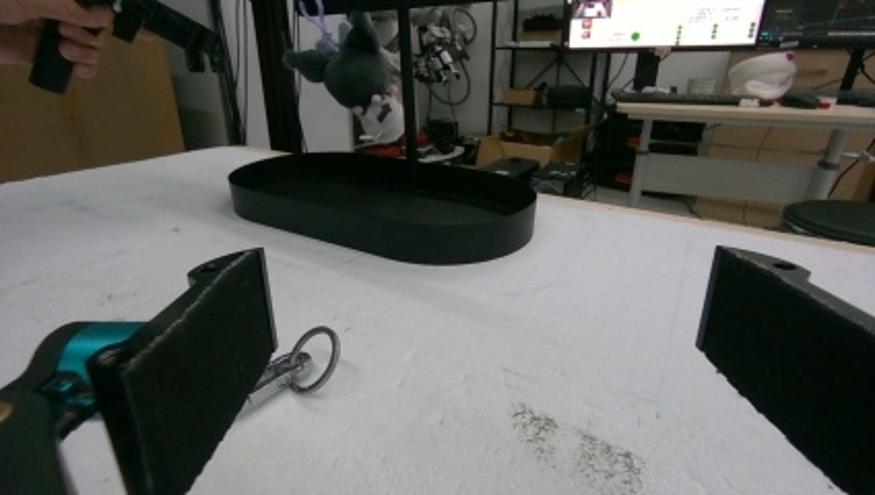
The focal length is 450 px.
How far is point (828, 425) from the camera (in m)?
0.064
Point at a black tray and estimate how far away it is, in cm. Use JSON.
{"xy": [426, 213], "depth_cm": 40.9}
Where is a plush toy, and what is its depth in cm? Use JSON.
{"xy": [347, 67], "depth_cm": 42.4}
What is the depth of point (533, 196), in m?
0.368
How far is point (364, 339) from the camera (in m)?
0.229
